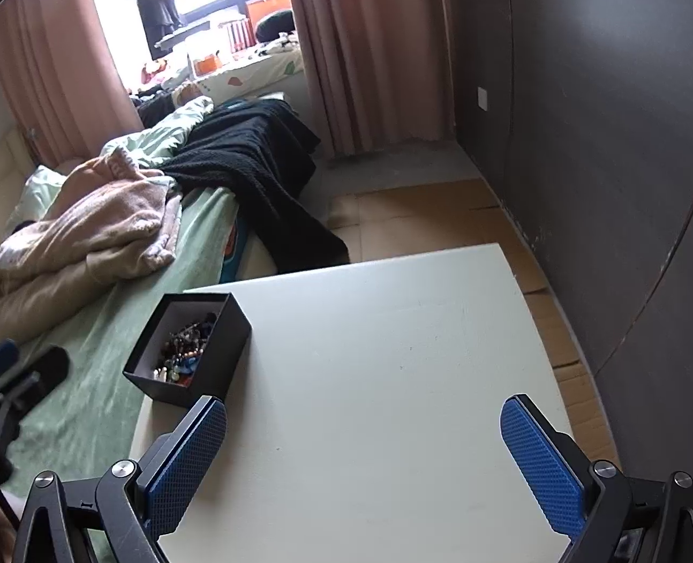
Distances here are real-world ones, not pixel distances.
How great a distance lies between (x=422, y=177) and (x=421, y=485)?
1.368m

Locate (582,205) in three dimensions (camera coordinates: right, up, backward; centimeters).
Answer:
(54.7, 18.9, -61.4)

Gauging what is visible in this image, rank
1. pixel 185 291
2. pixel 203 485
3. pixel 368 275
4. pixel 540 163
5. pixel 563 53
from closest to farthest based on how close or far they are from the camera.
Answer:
pixel 203 485
pixel 368 275
pixel 185 291
pixel 563 53
pixel 540 163

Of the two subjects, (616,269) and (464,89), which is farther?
(464,89)

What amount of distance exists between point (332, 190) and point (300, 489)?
53.42 inches

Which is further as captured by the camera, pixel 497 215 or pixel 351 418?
pixel 497 215

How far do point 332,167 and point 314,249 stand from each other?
79.3 cm

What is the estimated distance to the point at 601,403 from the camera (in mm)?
568

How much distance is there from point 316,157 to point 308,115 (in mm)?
227

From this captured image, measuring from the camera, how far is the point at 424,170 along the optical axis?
1.436 meters

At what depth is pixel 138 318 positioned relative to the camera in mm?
430

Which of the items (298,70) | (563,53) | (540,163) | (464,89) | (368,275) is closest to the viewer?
(368,275)

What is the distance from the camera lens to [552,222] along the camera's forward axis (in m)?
0.779

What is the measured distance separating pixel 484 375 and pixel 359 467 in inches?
5.33

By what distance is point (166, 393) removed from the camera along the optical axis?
0.927ft

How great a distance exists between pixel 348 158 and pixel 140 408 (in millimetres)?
1567

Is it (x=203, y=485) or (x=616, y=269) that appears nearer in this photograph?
(x=203, y=485)

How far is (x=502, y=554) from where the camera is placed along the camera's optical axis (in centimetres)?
15.6

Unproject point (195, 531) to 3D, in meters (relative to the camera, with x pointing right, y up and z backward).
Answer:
(-0.138, -0.216, -0.207)

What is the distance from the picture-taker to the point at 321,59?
1244 mm

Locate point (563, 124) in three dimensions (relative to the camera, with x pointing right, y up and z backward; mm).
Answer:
(518, 397, -612)

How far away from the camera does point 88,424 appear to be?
0.998 ft

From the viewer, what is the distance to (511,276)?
0.337 meters
